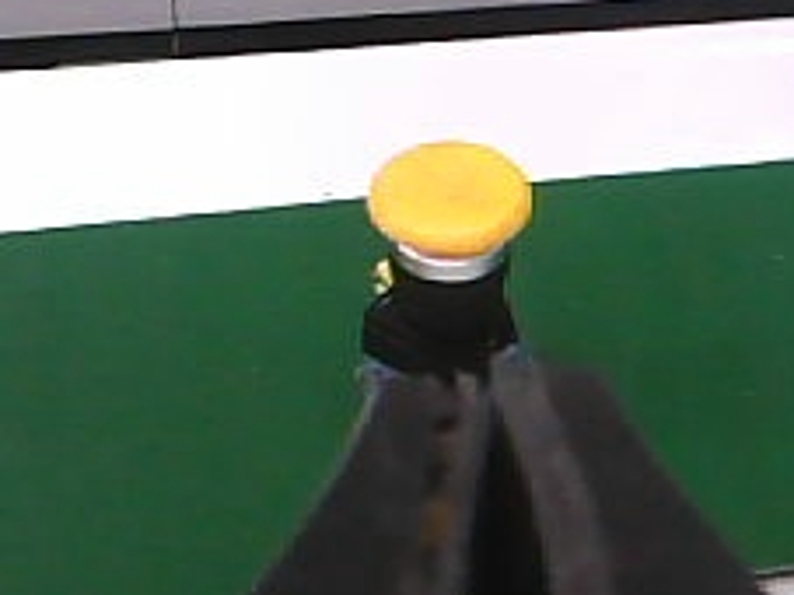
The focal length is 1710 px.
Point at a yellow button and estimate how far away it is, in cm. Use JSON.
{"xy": [449, 197], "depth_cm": 36.6}
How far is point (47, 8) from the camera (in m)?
0.665
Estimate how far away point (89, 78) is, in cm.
66.3
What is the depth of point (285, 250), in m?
0.484
